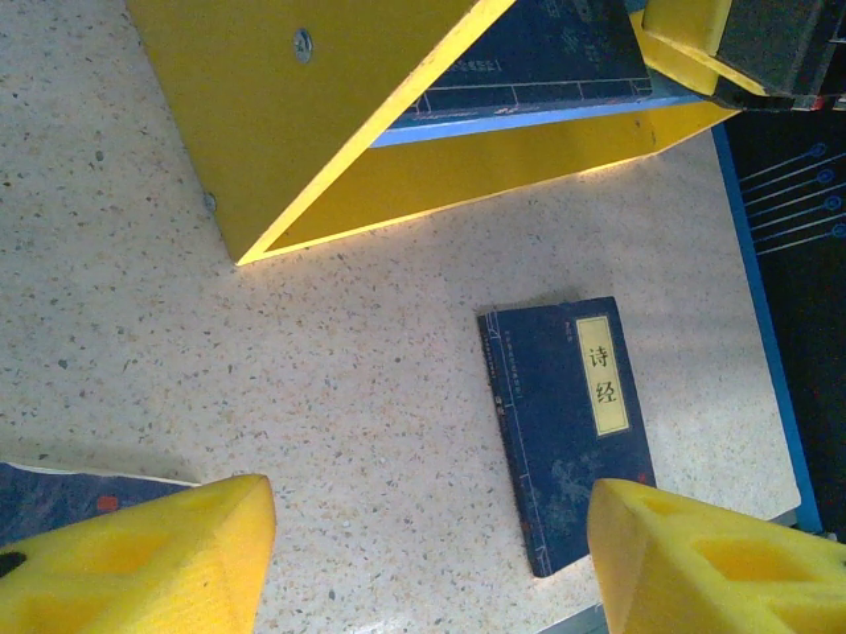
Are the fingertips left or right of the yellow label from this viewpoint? left
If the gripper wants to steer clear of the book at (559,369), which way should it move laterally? left
